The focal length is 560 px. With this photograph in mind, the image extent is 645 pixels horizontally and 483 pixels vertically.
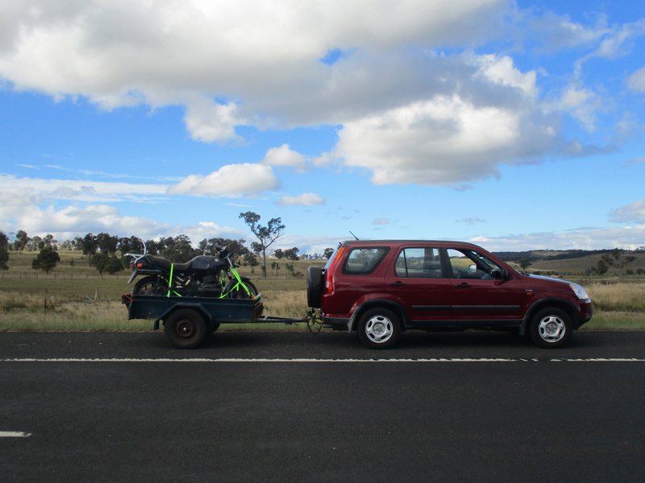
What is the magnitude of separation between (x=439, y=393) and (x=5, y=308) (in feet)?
61.2

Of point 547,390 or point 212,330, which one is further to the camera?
point 212,330

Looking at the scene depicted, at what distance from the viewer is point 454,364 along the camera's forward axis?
7.84 meters

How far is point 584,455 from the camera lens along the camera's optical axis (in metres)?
4.45

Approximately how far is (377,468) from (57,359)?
579cm

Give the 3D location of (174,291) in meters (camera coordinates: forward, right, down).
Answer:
(9.52, -2.53, 0.86)

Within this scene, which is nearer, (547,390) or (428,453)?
(428,453)

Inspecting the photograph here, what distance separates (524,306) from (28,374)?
24.0ft

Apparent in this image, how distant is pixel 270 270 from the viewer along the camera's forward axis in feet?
247

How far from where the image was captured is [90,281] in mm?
57719

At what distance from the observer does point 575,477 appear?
404 cm

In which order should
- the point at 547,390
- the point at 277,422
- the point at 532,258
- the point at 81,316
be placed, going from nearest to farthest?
the point at 277,422 < the point at 547,390 < the point at 81,316 < the point at 532,258

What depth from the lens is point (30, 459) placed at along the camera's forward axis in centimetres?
436

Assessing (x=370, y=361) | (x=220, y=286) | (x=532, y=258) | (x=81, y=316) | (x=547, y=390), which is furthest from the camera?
(x=532, y=258)

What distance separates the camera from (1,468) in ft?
13.7

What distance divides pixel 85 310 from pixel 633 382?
17.3 m

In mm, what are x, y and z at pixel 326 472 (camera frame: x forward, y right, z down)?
(4133, 27, 1713)

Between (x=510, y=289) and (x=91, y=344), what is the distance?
7016mm

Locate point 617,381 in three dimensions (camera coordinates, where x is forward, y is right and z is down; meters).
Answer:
(6.77, 3.59, 1.71)

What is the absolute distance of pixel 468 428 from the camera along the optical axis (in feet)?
16.7

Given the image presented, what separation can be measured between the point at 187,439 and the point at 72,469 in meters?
0.95

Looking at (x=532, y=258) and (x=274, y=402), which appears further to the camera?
(x=532, y=258)

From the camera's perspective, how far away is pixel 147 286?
9805mm
